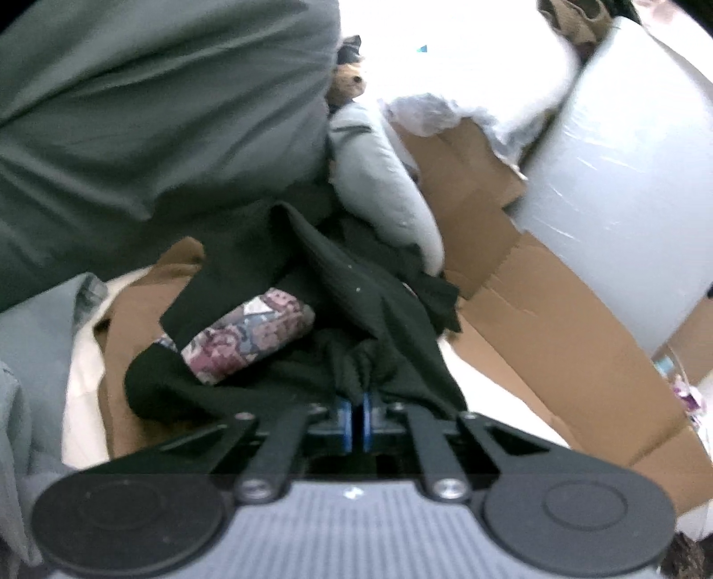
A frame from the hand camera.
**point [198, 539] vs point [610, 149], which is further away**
Point [610, 149].

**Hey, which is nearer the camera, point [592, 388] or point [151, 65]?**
Point [151, 65].

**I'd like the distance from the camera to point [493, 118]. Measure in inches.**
17.9 inches.

